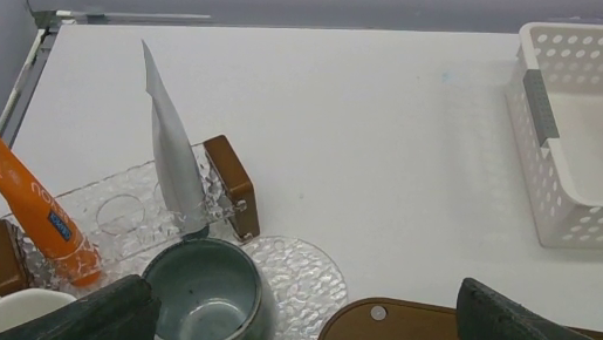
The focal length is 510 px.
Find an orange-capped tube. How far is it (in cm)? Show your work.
Location: (55, 235)
Edges: (18, 221), (49, 194)
Size in pixels = √((49 - 18)² + (221 - 194)²) = 41 px
Real size ≈ 2.5 cm
Distance = focal length × real size / size in pixels = 510 × 2.5 / 41 = 31.1 cm
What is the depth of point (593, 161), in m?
0.498
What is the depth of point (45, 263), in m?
0.363
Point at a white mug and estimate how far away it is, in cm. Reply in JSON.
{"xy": [25, 305], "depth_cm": 29.3}
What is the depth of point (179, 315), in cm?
33.3
